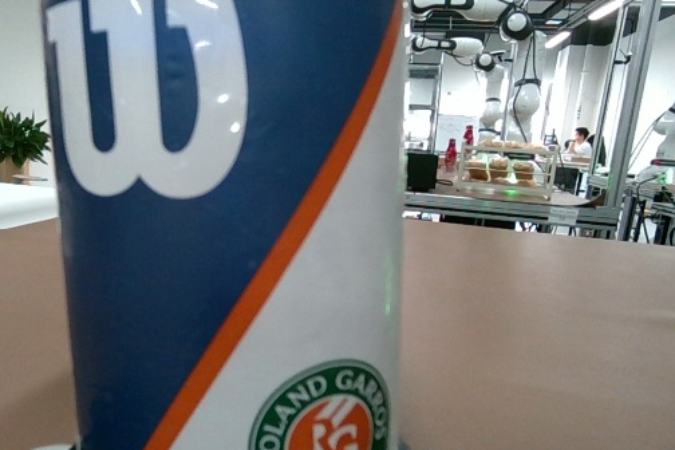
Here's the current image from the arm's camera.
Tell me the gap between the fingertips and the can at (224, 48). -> Estimated at 131 millimeters.
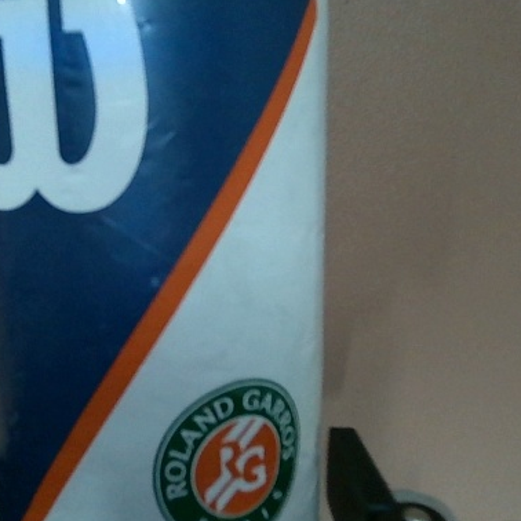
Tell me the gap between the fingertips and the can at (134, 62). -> Estimated at 127 millimeters.
